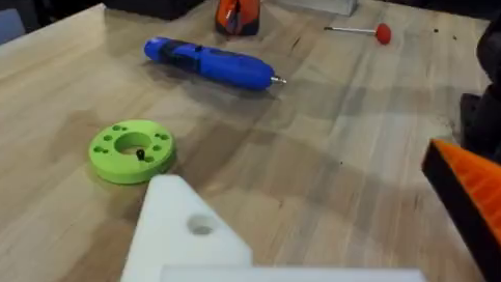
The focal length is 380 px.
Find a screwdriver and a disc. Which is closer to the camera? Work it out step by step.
Screwdriver: pixel (235, 68), depth ≈ 52.1 cm
Disc: pixel (127, 167), depth ≈ 37.7 cm
Depths: 37.7 < 52.1
Closer to the camera: disc
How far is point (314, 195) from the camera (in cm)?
38.7
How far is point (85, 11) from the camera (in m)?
0.742
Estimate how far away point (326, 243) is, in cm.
34.1
